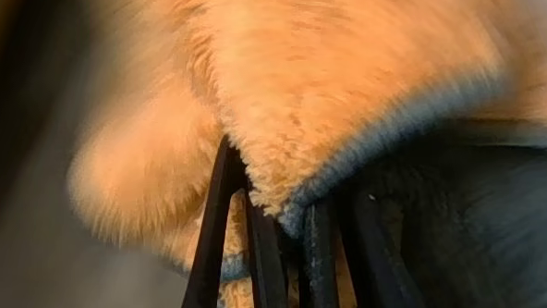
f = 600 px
**How far is the spot at [437, 245] from where the picture was taken, in inches? A rough figure will do.**
5 inches

**depth of the spot at [163, 60]
Measure in inches. A rough figure will do.**
5 inches

**The spot at [493, 305] is how far from the camera, in inches? A rough figure will do.**
5 inches

**Need depth of the spot at [144, 190] from the camera. Measure in inches. A rough figure will do.**
5 inches

**What is the distance between the camera and the spot at [144, 194], in inches? A rough figure will do.**
5 inches

**Could you tell me how far apart the spot at [144, 190] and the spot at [493, 305] really are, in inches? A rough figure will do.**
3 inches

**How far away does the spot at [156, 198] sit from the point where this was shot, in inches? A rough figure will do.**
5 inches

**What distance is the spot at [438, 232] from the camera at, in inches? A rough figure will do.**
5 inches

